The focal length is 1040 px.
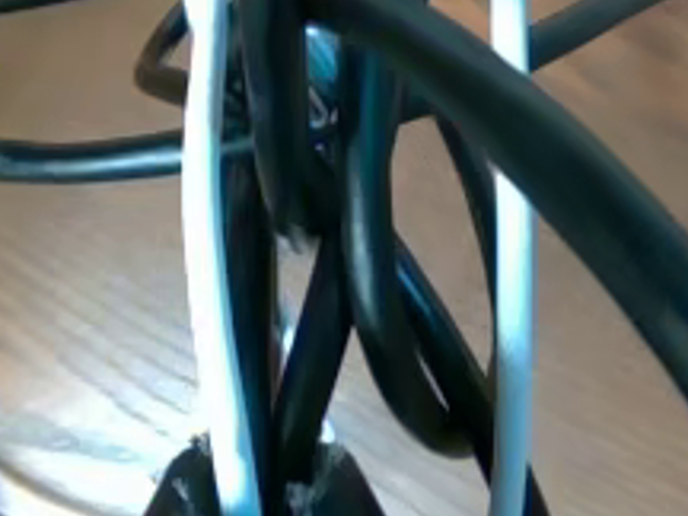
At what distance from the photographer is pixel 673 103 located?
36.0 cm

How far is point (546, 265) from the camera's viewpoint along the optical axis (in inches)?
14.43

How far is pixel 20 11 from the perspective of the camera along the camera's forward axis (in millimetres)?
401

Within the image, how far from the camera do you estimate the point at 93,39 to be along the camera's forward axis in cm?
39.6

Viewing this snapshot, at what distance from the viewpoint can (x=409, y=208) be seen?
1.228 feet

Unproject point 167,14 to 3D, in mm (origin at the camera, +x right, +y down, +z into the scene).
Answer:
(-67, -92, 380)

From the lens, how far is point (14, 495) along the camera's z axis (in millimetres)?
397

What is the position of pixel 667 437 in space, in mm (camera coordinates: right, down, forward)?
(106, 59, 358)

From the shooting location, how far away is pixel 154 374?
1.276ft

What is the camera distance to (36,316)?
15.62 inches

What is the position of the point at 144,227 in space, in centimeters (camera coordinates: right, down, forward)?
(-7.7, -1.2, 39.0)

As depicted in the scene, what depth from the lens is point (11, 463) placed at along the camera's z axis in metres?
0.397

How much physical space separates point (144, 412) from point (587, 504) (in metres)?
0.160
